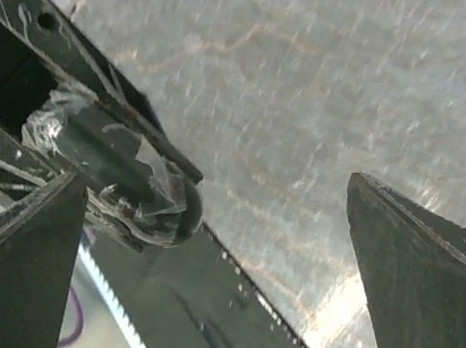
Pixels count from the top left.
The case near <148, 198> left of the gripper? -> Yes
